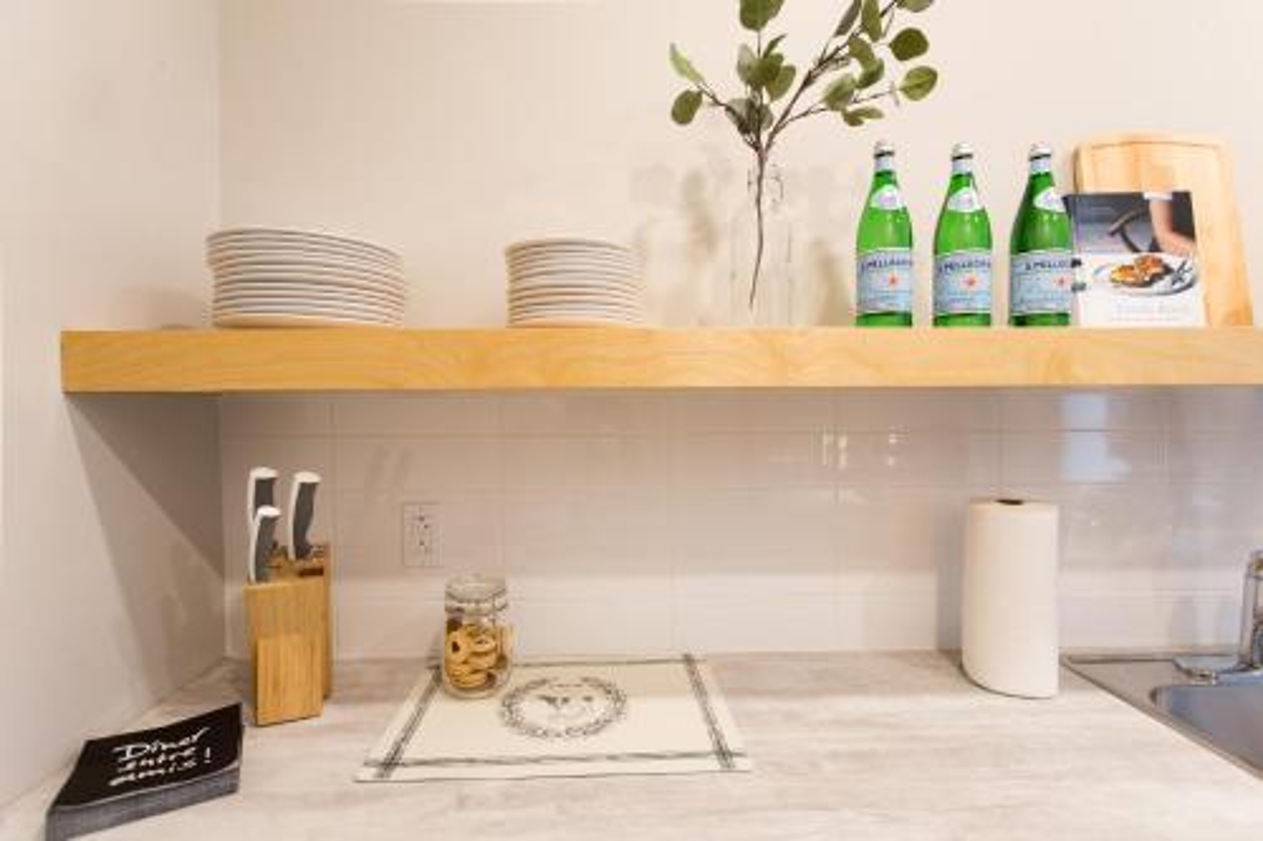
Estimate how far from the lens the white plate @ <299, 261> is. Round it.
40 in.
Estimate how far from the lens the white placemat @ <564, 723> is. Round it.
43 in.
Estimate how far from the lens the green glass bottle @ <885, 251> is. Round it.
44 in.
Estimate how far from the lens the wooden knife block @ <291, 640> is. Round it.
43 in.
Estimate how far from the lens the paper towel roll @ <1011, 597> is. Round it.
46 in.
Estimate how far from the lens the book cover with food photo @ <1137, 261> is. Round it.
48 in.
